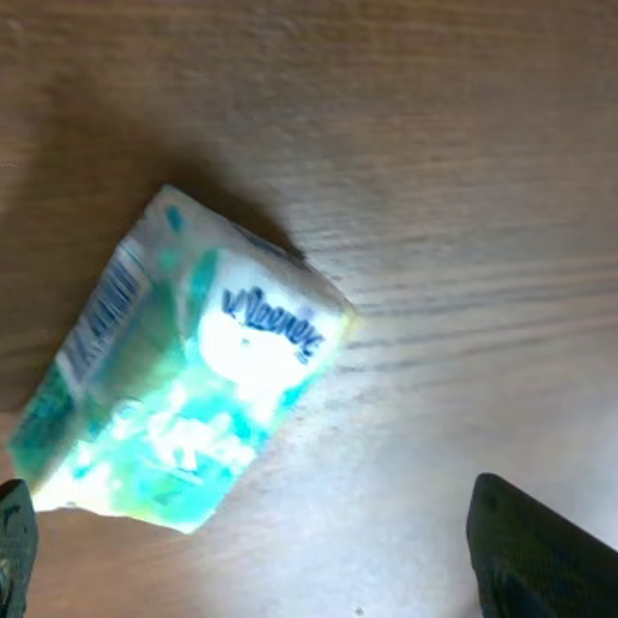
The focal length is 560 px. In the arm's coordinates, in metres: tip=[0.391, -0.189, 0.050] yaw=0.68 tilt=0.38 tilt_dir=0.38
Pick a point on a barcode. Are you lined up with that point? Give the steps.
Barcode: at (114, 294)
Where the gripper would land: (209, 417)
Offset right in the picture ≈ -0.013 m
Offset up in the picture ≈ 0.020 m
Picture right, in the arm's axes = (cos(yaw), sin(yaw)) = (cos(0.68), sin(0.68)) = (0.778, 0.629)
Picture up, in the arm's axes = (-sin(yaw), cos(yaw)) = (-0.629, 0.778)
Move = offset right · picture right + offset up · picture up = -0.013 · (0.778, 0.629) + 0.020 · (-0.629, 0.778) = (-0.023, 0.007) m
Goal = tip + move = (0.391, -0.189) + (-0.023, 0.007) = (0.368, -0.182) m
Distance to move = √((-0.023)² + 0.007²) = 0.024 m
Lined up (within 0.02 m)? 0.024 ≥ 0.02, so no
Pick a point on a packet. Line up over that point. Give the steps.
Packet: at (206, 337)
Where the gripper would land: (209, 417)
Offset right in the picture ≈ 0.000 m
Offset up in the picture ≈ 0.021 m
Picture right, in the arm's axes = (cos(yaw), sin(yaw)) = (cos(0.68), sin(0.68)) = (0.778, 0.629)
Picture up, in the arm's axes = (-sin(yaw), cos(yaw)) = (-0.629, 0.778)
Move = offset right · picture right + offset up · picture up = 0.000 · (0.778, 0.629) + 0.021 · (-0.629, 0.778) = (-0.013, 0.016) m
Goal = tip + move = (0.391, -0.189) + (-0.013, 0.016) = (0.378, -0.173) m
Distance to move = √((-0.013)² + 0.016²) = 0.021 m
Lined up to begin with (within 0.02 m)? 0.021 ≥ 0.02, so no
